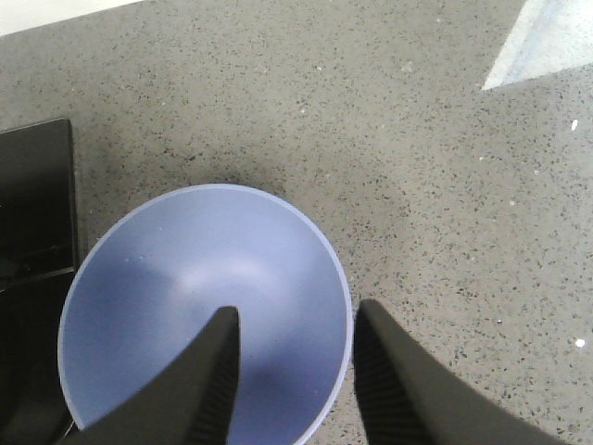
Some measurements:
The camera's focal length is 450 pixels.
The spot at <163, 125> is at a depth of 14.5 in.
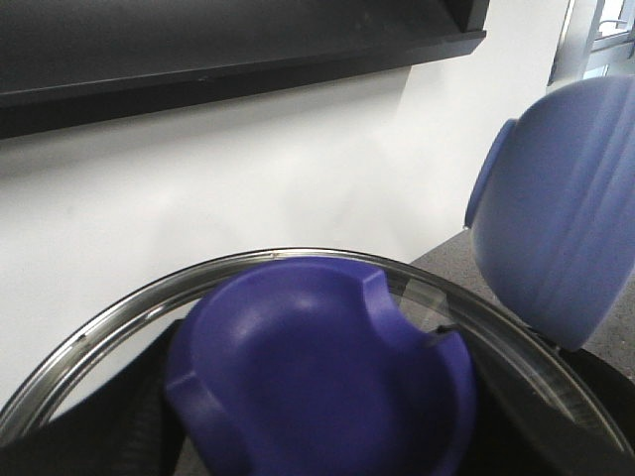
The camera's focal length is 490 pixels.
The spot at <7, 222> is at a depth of 11.6 in.
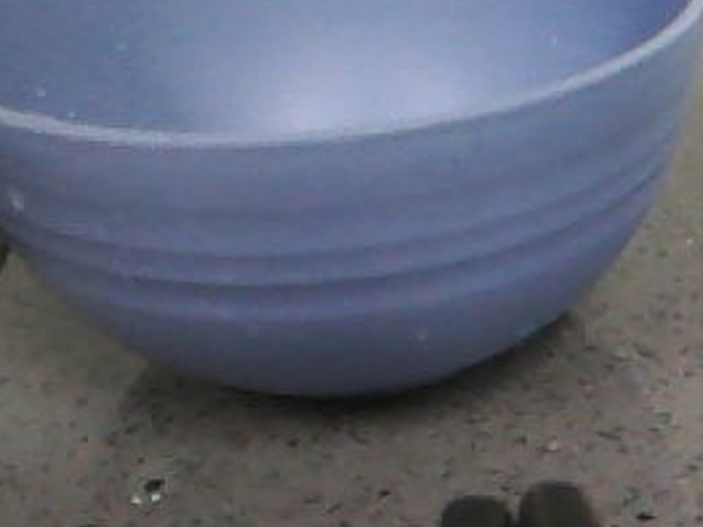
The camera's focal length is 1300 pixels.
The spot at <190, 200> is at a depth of 7.9 in.
